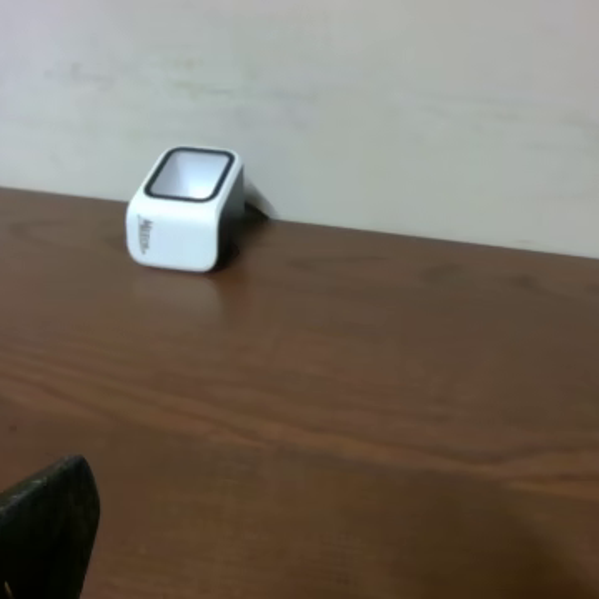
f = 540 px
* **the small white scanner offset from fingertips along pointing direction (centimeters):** 39.9
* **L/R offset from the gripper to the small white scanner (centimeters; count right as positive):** -15.5
